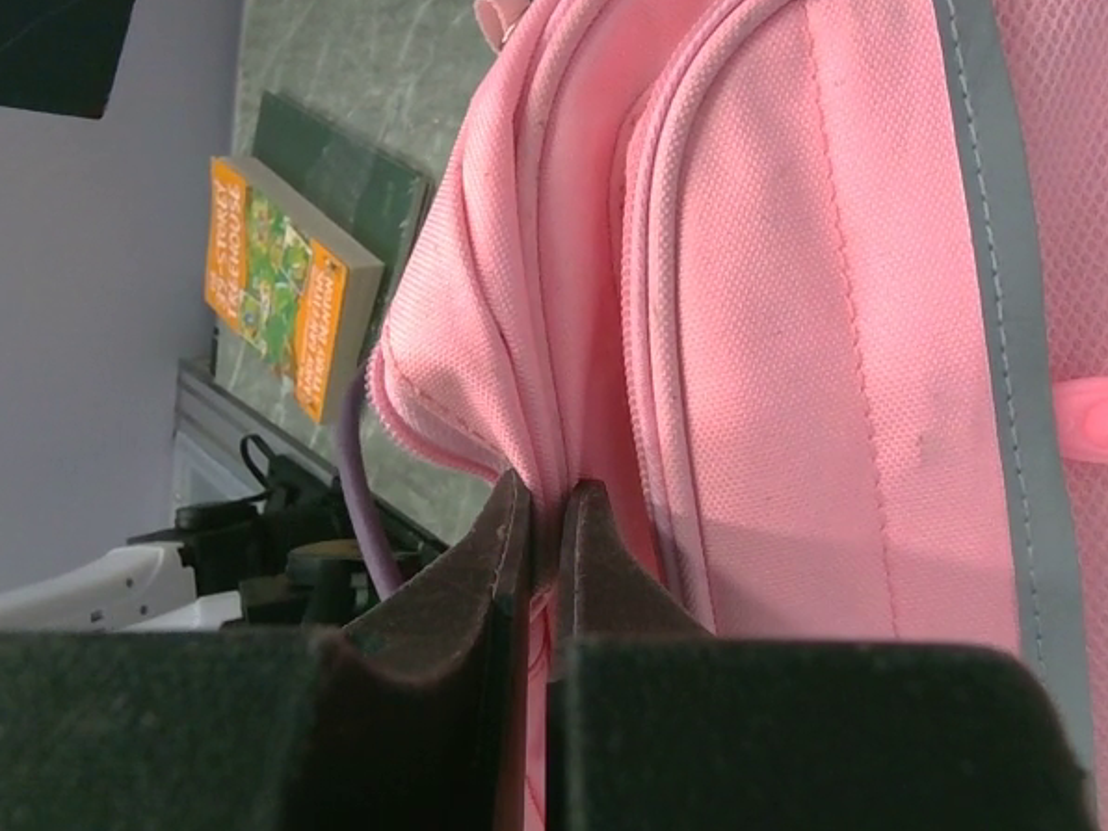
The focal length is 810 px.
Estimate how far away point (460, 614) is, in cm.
8.1
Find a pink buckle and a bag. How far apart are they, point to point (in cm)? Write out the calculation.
Pink buckle: at (1107, 415), depth ≈ 13.4 cm
Bag: at (882, 279), depth ≈ 13.5 cm
Difference in the image plane ≈ 4.4 cm
Depth difference = 13.5 − 13.4 = 0.1 cm
Distance = √(difference in the image plane² + depth difference²) = √(4.4² + 0.1²) = 4.4 cm
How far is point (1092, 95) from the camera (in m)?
0.13
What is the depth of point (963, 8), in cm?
12.8
